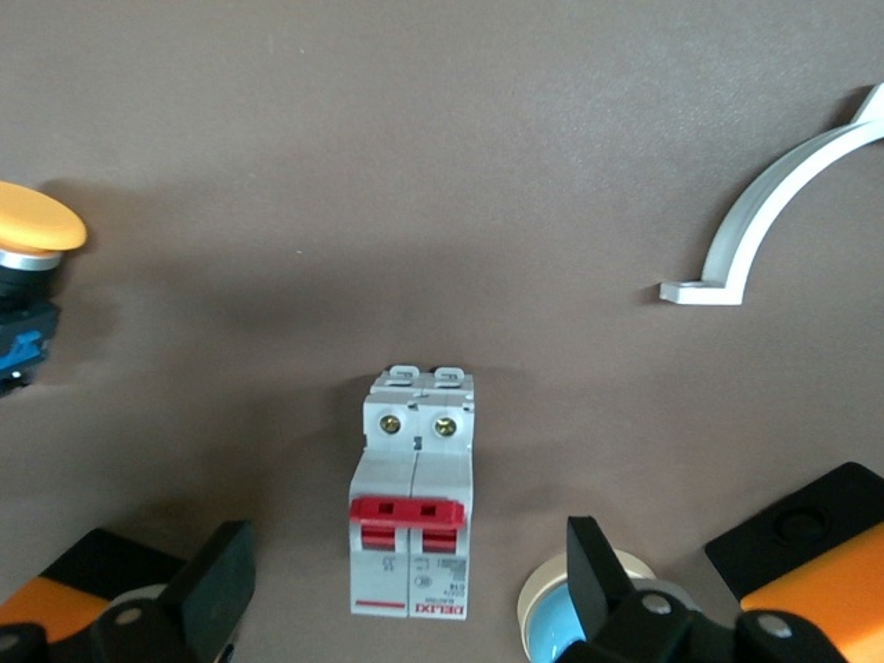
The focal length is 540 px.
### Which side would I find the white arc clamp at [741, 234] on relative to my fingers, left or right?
Pretty sure it's right.

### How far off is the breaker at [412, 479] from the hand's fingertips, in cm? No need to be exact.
Estimated at 2 cm.

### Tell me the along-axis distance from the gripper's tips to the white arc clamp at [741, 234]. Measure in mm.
The white arc clamp at [741, 234]: 24 mm.

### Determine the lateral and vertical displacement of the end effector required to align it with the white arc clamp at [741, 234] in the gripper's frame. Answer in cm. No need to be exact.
Move 11 cm to the right and 9 cm up.

